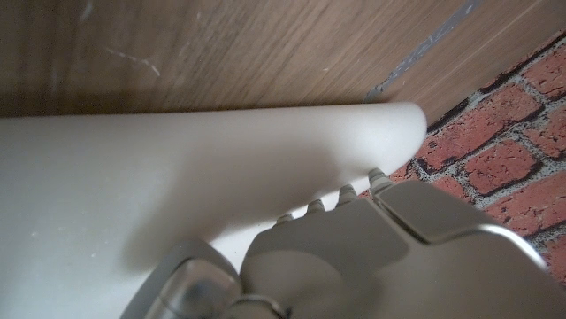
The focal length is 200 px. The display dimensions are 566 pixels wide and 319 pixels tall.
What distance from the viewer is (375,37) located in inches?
4.08

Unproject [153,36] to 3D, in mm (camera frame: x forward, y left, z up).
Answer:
(64, 41, 38)

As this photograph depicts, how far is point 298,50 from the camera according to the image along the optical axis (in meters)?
0.091

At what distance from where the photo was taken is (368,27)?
9.7cm

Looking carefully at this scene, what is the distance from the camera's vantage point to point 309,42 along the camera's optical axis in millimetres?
90

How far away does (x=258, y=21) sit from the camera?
74 mm

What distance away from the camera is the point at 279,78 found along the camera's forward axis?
0.097m

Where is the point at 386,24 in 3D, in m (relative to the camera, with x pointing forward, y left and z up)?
(0.100, -0.055, 0.065)

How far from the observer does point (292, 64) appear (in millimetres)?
95

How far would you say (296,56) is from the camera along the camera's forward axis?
0.092m

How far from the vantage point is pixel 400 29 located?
107 mm

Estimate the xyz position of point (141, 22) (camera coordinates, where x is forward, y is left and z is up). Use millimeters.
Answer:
(60, 42, 40)
